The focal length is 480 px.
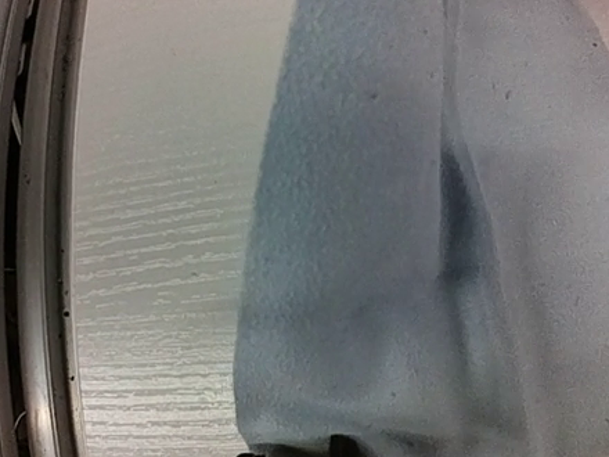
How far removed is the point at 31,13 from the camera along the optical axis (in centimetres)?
14.8

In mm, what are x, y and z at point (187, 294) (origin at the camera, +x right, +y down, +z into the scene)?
(-27, 15, 107)

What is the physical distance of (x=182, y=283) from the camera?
10.8 centimetres

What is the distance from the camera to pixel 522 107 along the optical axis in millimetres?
115

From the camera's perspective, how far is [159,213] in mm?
112

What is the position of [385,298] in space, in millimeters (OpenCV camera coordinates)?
(18, 15, 103)

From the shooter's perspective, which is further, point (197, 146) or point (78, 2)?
point (78, 2)

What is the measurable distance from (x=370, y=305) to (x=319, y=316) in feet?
0.038

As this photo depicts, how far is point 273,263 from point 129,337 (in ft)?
0.126

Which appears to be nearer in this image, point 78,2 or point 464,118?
point 464,118

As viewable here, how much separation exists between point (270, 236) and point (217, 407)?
0.135 feet

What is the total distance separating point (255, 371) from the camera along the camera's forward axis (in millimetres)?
102

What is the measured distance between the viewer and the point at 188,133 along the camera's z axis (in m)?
0.116

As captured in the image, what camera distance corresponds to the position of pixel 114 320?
0.106 m

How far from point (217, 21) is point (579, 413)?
0.460 feet

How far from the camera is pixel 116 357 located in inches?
4.09

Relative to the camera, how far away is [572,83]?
4.59 inches

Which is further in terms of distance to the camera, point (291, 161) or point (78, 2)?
point (78, 2)

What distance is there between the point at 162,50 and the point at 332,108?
51 millimetres

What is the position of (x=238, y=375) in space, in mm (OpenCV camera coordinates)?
(-14, 33, 102)

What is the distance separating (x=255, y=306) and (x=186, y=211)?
0.093 ft
